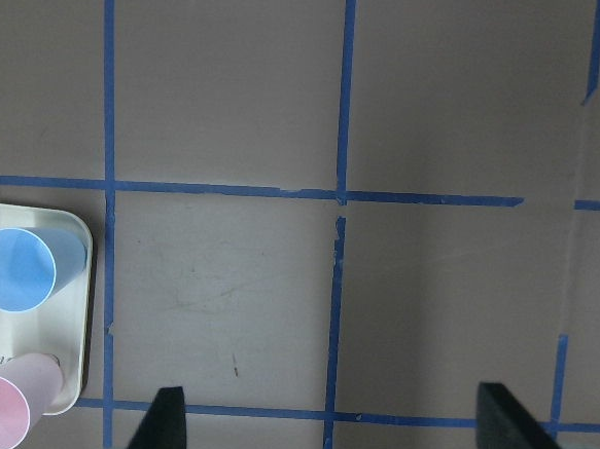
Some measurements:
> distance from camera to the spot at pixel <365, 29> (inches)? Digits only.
18.6
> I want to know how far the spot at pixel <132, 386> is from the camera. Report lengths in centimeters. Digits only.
51.5
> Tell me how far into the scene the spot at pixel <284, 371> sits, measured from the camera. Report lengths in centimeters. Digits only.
51.2
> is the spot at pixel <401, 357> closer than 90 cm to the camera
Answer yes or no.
Yes
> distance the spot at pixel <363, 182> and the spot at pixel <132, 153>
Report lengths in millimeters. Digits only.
240
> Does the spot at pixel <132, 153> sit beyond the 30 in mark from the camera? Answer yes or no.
No
